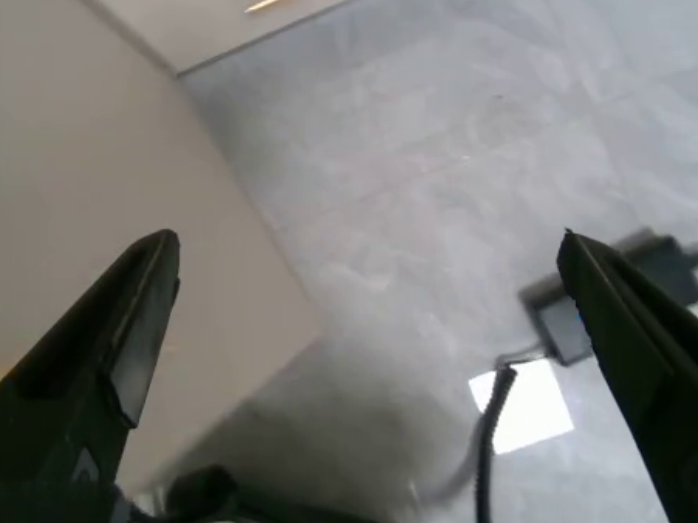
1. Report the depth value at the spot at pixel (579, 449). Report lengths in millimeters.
Roughly 714 millimeters.
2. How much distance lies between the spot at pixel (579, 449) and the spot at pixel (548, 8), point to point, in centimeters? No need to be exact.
Roughly 62 centimeters.
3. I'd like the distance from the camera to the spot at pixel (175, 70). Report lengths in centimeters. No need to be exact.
Roughly 70 centimeters.
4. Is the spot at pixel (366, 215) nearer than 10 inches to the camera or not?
Nope.
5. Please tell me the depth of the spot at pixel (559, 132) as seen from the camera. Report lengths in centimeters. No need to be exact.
Roughly 70 centimeters.
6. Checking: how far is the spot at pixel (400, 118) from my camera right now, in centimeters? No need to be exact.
Roughly 72 centimeters.
